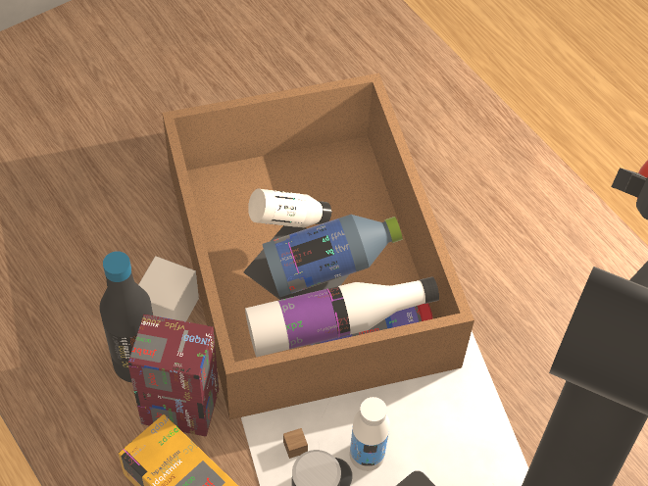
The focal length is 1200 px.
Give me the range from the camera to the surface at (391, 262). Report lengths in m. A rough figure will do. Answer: 1.6
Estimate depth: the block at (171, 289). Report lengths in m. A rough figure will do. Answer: 1.5
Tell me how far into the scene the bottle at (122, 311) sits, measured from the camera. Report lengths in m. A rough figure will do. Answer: 1.4
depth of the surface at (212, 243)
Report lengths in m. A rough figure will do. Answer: 1.6
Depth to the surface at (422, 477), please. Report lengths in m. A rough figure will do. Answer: 1.4
